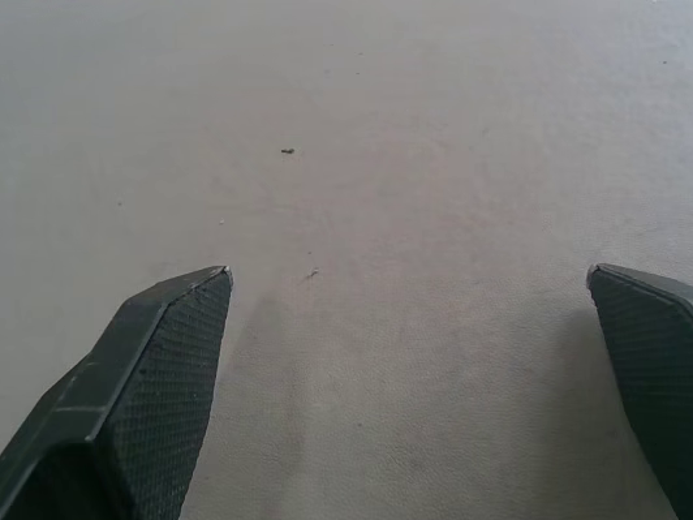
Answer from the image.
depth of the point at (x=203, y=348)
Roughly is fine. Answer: 0.09 metres
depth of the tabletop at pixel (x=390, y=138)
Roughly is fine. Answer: 0.15 metres
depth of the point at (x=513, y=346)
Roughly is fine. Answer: 0.10 metres
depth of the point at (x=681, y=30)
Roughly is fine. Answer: 0.16 metres
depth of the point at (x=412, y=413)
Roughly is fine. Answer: 0.10 metres
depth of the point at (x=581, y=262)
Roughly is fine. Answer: 0.11 metres
